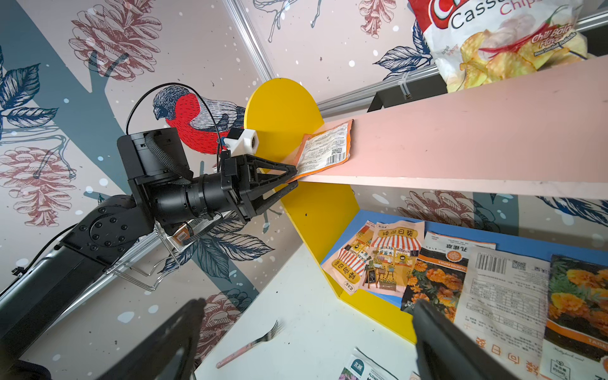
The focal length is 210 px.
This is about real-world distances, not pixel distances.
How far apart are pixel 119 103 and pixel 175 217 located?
17.93 inches

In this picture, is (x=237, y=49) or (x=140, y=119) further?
(x=237, y=49)

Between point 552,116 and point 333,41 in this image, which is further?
point 333,41

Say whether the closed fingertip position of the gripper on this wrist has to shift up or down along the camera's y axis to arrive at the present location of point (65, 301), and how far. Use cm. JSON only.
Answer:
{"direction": "down", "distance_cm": 7.0}

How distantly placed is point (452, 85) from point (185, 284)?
0.826 metres

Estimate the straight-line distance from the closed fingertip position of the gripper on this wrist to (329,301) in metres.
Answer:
0.578

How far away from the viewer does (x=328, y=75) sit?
62.6 cm

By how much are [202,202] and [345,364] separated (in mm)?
451

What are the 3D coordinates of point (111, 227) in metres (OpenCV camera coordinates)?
(-0.226, 0.043, 0.249)

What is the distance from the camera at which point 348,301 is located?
0.578 metres

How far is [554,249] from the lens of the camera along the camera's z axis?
1.108ft

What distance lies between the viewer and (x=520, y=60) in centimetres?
27.2

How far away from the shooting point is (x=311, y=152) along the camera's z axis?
0.387m

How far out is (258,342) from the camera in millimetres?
611

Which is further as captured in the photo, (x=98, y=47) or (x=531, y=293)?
(x=98, y=47)

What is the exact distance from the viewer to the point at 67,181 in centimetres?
50.0

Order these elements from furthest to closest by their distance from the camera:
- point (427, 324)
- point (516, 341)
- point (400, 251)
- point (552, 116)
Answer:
point (400, 251)
point (516, 341)
point (552, 116)
point (427, 324)

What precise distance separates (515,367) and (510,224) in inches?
15.29

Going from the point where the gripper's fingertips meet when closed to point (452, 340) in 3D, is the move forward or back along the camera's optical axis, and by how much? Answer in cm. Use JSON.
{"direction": "back", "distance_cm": 2.7}

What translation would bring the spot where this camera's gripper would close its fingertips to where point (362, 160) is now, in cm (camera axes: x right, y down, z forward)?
(7.5, -8.3, 18.2)

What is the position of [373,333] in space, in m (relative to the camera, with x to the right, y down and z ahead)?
(0.159, 0.316, 0.495)

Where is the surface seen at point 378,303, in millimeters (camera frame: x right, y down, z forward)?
(185, 271, 533)

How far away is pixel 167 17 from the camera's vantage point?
58.7 cm

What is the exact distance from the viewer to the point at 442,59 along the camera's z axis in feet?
1.158

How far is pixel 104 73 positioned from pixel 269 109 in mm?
460

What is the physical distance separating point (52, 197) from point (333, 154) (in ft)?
2.120

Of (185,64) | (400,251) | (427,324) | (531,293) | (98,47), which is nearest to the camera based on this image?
(427,324)
